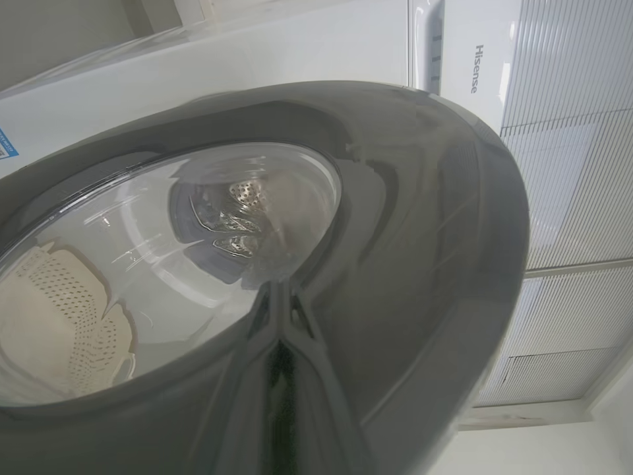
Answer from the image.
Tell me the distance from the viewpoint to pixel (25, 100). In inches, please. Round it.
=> Roughly 14 in
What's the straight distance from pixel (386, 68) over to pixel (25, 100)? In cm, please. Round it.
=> Roughly 45 cm
